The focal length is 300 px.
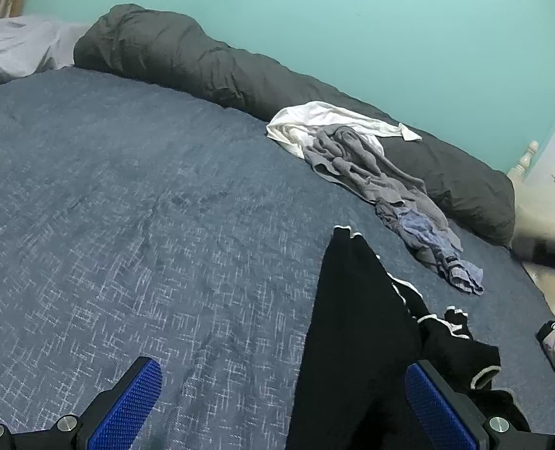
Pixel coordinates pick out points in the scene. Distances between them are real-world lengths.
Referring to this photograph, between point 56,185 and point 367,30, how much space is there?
1206 mm

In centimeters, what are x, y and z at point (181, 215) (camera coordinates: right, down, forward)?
(-11.6, -1.4, 35.1)

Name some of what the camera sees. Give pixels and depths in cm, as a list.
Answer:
- rolled dark grey duvet [232,71]: 82.3 cm

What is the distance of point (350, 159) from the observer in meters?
0.777

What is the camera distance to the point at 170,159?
18.23 inches

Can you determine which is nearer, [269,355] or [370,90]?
[269,355]

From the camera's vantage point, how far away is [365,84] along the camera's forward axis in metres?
1.110

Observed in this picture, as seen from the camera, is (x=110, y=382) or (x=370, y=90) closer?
(x=110, y=382)

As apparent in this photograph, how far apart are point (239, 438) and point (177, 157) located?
0.429 meters

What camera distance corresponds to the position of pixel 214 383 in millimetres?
201

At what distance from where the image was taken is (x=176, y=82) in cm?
80.5

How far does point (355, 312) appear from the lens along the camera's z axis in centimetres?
30.9

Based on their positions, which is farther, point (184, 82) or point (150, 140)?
point (184, 82)

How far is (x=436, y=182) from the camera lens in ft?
3.161

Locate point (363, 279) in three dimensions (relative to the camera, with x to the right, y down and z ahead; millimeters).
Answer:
(107, 67, 358)

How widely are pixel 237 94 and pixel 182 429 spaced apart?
0.865m

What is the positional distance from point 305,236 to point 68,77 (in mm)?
826

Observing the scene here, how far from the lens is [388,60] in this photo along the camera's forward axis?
1049mm
